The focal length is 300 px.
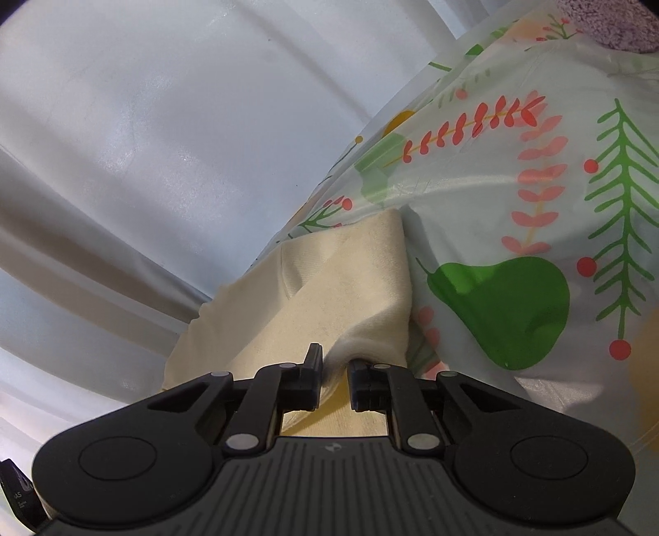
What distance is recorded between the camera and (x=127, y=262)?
366 mm

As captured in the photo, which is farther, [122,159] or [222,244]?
[222,244]

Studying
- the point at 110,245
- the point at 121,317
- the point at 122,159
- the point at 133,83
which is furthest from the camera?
the point at 121,317

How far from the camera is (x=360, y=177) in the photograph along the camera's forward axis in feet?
0.898

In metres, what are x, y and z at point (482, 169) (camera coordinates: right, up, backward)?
(0.098, 0.071, -0.176)

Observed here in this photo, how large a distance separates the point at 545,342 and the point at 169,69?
1.315 ft

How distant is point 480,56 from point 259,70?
23.6 cm

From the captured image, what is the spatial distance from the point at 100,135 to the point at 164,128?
0.085m

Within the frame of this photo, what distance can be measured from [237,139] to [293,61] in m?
0.115

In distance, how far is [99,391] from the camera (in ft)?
1.478

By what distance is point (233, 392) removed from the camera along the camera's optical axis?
0.082 meters

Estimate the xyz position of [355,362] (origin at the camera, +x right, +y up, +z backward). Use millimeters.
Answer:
(9, -32, -114)

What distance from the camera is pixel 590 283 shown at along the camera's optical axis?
0.102 m

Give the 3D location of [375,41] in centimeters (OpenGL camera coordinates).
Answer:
(5.1, 28.3, -28.4)

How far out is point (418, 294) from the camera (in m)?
0.172

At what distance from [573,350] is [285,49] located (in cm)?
37.1

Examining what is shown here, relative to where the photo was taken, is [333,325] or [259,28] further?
[259,28]

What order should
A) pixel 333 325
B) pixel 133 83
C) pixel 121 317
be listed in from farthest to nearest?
pixel 121 317
pixel 133 83
pixel 333 325

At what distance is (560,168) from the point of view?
5.12 inches

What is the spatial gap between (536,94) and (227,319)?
1.191 ft

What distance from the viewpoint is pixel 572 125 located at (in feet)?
0.409

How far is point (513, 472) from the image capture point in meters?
0.042

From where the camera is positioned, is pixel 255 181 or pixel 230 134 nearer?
pixel 230 134
